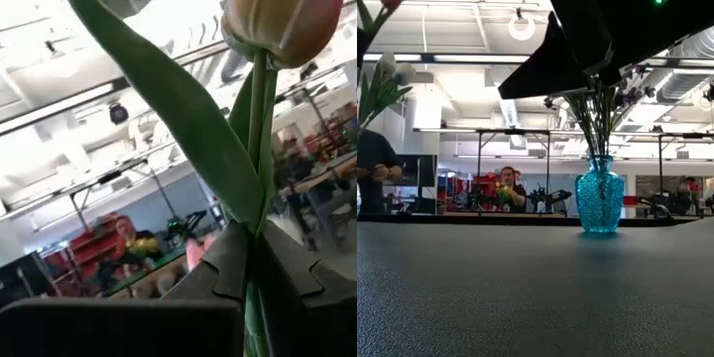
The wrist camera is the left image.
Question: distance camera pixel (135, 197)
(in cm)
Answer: 456.5cm from the camera.

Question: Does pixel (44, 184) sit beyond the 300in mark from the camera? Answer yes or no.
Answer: No

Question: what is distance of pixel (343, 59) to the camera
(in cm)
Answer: Roughly 446.2cm.

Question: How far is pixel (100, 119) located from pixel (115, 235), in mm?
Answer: Close to 1589mm.

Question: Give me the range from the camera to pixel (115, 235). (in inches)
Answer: It's about 151.1in away.

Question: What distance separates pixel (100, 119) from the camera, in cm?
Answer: Approximately 443.8cm.

